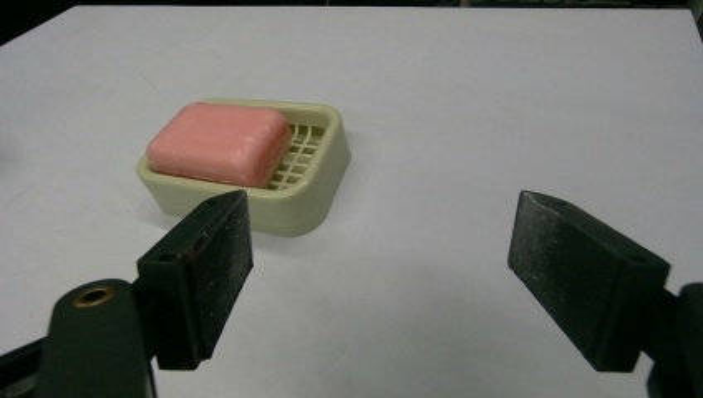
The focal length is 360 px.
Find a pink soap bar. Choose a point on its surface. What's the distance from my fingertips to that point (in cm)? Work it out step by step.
Where the fingertips would meet: at (379, 219), depth ≈ 11.2 cm
Pink soap bar: at (223, 143), depth ≈ 20.6 cm
Forward = object depth − fingertip depth = 20.6 − 11.2 = 9.4 cm
Right of the fingertips ≈ -8.2 cm
Down from the fingertips ≈ -3.8 cm
Total distance = √(forward² + right² + down²) = √(9.4² + (-8.2)² + (-3.8)²) = 13.0 cm
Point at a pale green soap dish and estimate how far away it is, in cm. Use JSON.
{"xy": [289, 204], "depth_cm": 19.3}
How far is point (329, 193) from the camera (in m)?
0.22
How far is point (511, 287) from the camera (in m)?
0.17
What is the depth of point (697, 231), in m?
0.18
